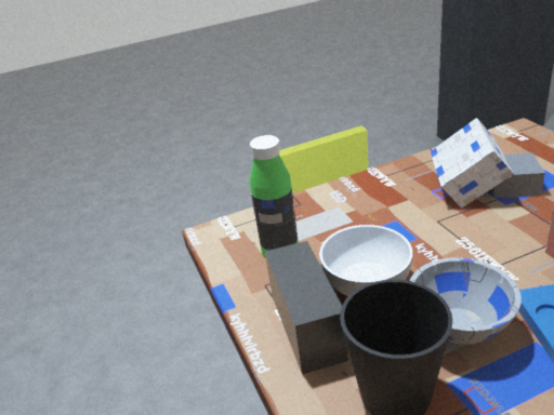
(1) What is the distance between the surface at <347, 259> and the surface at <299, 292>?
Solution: ~0.125 meters
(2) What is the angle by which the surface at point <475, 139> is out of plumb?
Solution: ~52 deg
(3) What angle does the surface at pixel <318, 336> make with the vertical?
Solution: ~0 deg
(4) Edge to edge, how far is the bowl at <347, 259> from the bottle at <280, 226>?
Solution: ~0.049 meters
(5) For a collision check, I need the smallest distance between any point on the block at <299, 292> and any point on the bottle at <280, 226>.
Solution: ~0.054 meters
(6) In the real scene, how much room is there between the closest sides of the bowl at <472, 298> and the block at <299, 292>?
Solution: ~0.063 meters
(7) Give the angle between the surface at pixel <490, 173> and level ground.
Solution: ~90 deg
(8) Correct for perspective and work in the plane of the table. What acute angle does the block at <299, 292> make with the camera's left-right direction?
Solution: ~75 deg
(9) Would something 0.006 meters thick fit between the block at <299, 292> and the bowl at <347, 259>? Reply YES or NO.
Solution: YES
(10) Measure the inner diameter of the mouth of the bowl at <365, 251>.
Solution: ~0.089 meters
